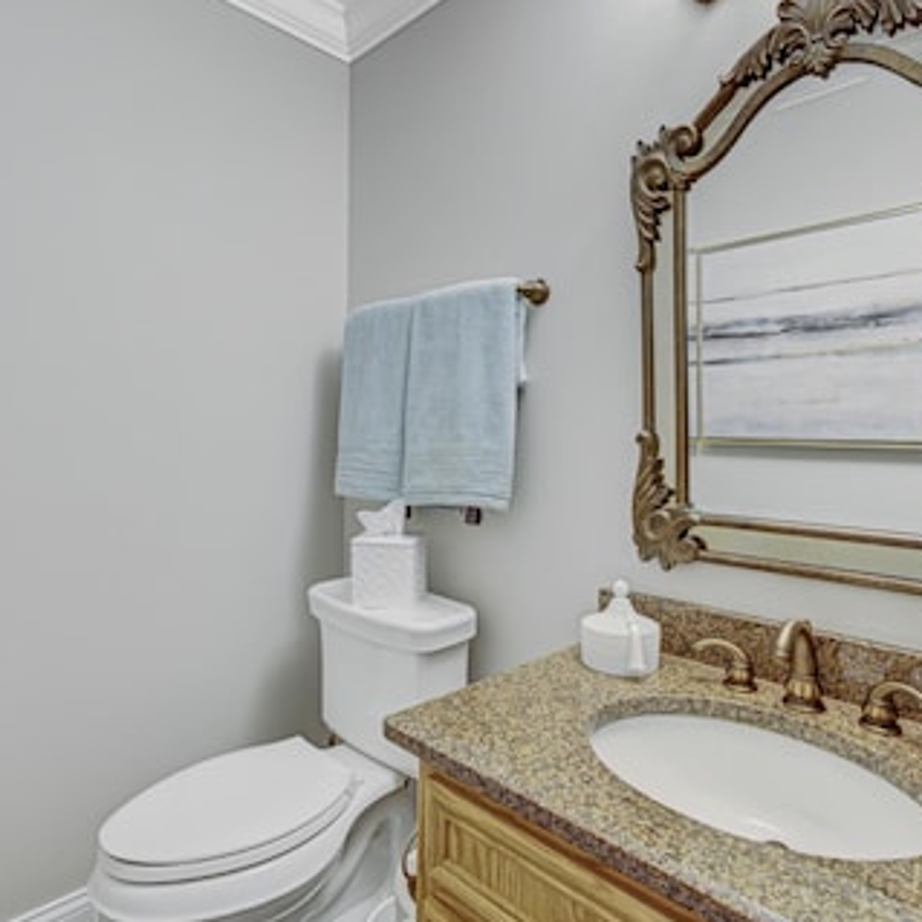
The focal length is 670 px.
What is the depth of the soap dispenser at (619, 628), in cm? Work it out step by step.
Opposite edges: (619, 579), (619, 677)
Actual span ≈ 16.5 cm
Span in pixels = 677 − 579 = 98 px
Depth = focal length × actual span ÷ span in pixels = 670 × 16.5 ÷ 98 = 112.8 cm
